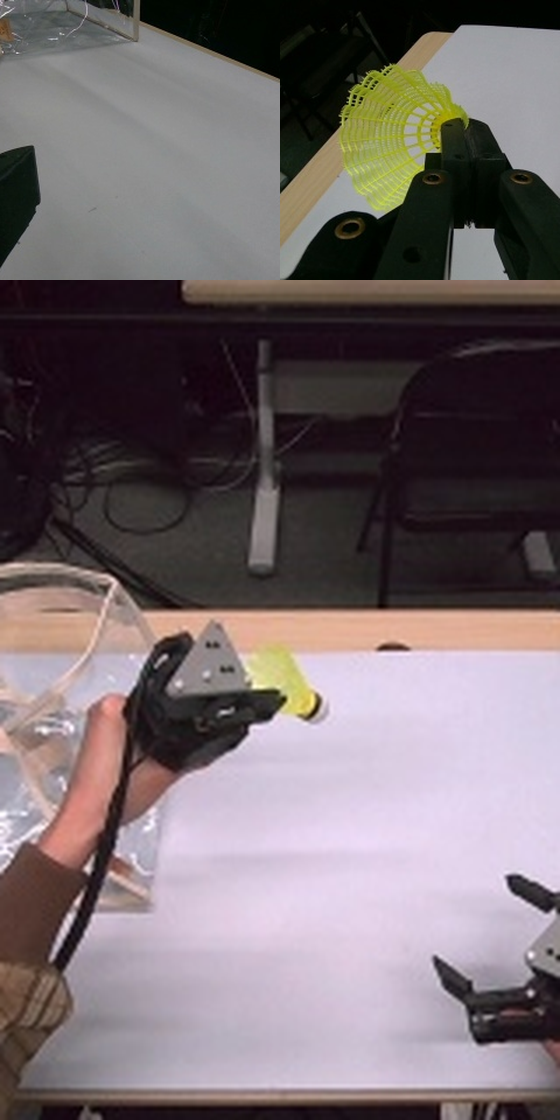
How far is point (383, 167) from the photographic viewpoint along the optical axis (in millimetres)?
162

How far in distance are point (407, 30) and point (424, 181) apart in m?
1.488

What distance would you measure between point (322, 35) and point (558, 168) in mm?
1268

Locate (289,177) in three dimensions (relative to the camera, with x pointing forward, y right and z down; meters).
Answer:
(1.395, -0.675, 0.199)

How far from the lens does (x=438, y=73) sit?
45.4 cm

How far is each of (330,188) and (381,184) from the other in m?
0.240

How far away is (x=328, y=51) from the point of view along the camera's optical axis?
1133mm

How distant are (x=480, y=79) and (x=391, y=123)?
29.1 cm

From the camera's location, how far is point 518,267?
0.066m

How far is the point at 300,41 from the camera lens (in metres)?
1.307

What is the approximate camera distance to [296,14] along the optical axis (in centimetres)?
89.7

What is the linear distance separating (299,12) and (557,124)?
0.928 m

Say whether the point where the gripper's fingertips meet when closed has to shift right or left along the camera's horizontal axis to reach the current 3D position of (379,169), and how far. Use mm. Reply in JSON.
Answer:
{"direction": "left", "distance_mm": 46}

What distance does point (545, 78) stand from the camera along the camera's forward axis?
370 mm

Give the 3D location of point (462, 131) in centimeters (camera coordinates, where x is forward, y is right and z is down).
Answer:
(11.5, 2.0, -0.4)

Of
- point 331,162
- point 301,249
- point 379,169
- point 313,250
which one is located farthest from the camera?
point 331,162

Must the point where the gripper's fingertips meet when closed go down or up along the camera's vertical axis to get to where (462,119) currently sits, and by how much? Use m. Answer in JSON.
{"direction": "up", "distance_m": 0.019}

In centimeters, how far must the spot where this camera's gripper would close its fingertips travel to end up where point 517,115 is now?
26.5

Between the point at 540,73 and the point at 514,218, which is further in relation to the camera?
the point at 540,73

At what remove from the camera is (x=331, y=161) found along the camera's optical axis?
433mm

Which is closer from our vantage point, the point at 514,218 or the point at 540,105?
the point at 514,218

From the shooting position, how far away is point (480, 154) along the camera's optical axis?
86 mm

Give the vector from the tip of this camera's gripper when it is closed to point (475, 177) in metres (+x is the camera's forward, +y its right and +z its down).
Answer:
(-0.027, -0.002, 0.005)

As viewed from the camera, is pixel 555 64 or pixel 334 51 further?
pixel 334 51

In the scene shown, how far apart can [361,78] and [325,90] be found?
2.165ft

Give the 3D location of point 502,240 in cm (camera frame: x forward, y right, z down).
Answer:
(7.8, 2.6, 3.2)

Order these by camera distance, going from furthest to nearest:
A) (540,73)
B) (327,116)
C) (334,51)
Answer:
(327,116) → (334,51) → (540,73)
